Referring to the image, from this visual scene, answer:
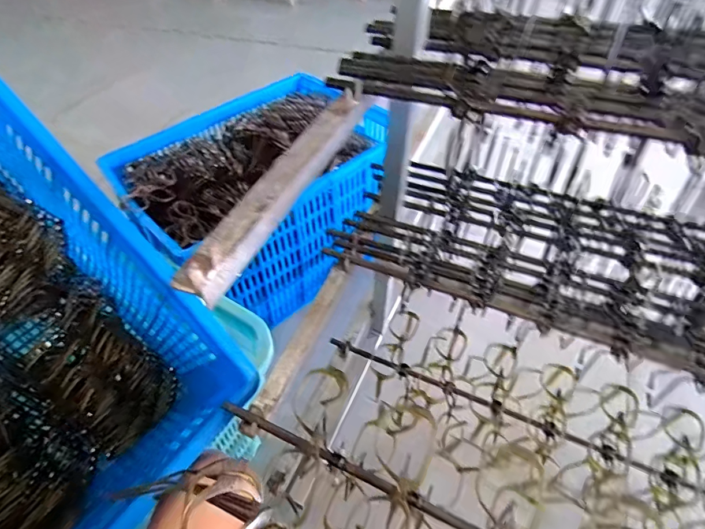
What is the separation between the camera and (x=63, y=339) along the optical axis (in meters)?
0.655

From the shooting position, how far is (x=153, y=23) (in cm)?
208.4

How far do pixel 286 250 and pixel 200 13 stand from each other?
2.004 meters

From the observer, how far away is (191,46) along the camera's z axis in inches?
87.22

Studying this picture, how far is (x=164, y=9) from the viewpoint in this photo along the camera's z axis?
2.157 metres

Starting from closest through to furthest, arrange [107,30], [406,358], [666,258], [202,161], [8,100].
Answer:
1. [8,100]
2. [666,258]
3. [406,358]
4. [202,161]
5. [107,30]

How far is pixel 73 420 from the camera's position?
2.097 feet

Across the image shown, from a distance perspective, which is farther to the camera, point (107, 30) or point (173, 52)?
point (173, 52)

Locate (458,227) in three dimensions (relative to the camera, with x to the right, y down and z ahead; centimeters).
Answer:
(17.8, -6.2, 75.8)

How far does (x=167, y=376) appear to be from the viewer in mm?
797

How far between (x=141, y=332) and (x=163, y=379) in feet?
0.328

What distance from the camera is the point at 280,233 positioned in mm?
951

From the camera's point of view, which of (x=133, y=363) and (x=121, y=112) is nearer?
(x=133, y=363)

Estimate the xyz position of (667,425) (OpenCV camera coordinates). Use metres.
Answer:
(0.471, 0.245, 0.705)

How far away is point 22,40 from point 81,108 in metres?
0.320

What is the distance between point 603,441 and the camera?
732mm

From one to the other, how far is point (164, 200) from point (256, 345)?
0.438 meters

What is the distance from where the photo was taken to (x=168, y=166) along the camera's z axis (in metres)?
0.989

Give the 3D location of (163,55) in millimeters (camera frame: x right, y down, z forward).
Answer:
(-976, -1070, 2107)

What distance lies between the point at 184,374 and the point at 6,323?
1.029 feet

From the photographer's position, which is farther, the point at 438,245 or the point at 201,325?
the point at 438,245

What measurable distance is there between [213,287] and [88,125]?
78.20 inches

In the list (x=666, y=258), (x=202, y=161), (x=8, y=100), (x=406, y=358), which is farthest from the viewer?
(x=202, y=161)
